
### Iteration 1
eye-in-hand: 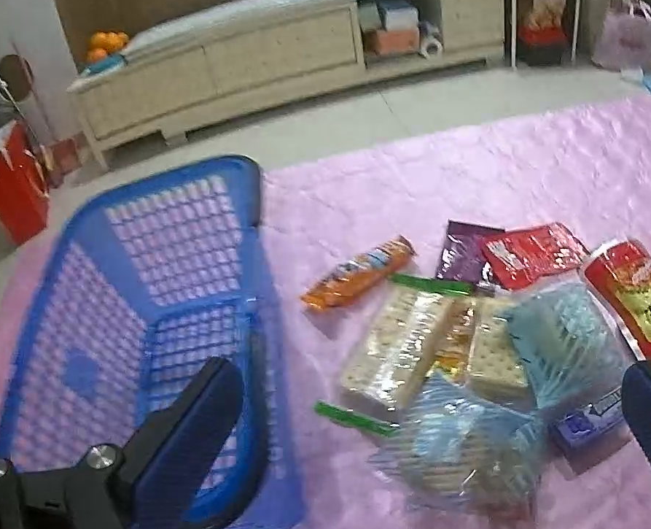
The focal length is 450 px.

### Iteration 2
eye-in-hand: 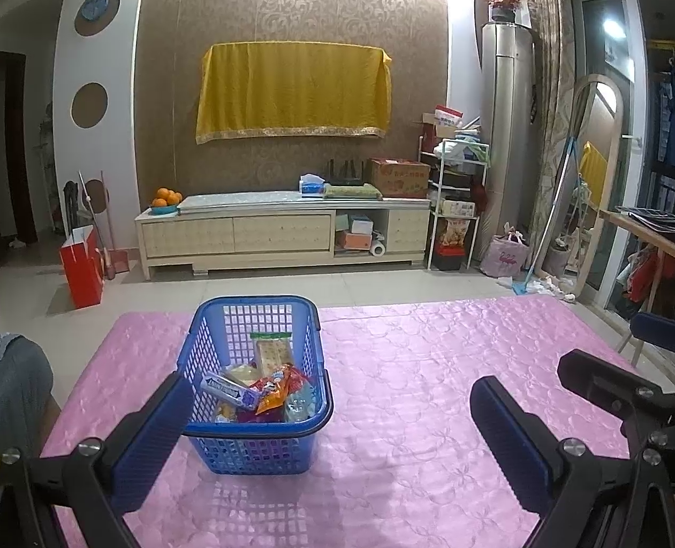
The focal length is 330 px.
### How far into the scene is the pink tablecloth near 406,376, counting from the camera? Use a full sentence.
Seen from the camera, the pink tablecloth near 406,376 lies at a depth of 20.8 inches.

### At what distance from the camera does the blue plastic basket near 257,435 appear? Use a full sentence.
From where the picture was taken, the blue plastic basket near 257,435 is about 10.6 inches away.

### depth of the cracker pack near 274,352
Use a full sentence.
The cracker pack near 274,352 lies at roughly 19.1 inches from the camera.

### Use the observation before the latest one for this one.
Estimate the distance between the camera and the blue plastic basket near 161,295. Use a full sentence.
The blue plastic basket near 161,295 sits 15.8 inches from the camera.

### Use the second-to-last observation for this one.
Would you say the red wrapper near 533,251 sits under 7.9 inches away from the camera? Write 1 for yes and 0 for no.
0

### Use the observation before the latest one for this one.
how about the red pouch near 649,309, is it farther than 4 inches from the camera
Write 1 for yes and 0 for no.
1

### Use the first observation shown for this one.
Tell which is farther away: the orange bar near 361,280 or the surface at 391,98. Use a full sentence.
Comparing the orange bar near 361,280 with the surface at 391,98, the object at greater depth is the surface at 391,98.

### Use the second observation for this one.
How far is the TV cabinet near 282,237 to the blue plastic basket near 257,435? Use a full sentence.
distance from the TV cabinet near 282,237 to the blue plastic basket near 257,435 is roughly 62.0 inches

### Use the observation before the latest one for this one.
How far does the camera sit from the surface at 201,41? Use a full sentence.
The z-distance from the camera to the surface at 201,41 is 54.6 inches.

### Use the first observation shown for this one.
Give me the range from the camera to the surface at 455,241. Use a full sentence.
Measured from the camera, the surface at 455,241 is 15.3 inches away.

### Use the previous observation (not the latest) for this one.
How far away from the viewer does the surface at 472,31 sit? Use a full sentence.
The distance between the lens and the surface at 472,31 is 58.7 inches.

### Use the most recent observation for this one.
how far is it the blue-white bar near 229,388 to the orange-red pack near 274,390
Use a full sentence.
The distance of the blue-white bar near 229,388 from the orange-red pack near 274,390 is about 2.3 inches.

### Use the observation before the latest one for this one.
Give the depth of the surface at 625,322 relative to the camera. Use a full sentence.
The estimated depth of the surface at 625,322 from the camera is 11.2 inches.

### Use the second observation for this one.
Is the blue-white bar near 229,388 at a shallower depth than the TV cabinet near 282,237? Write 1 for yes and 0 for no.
1

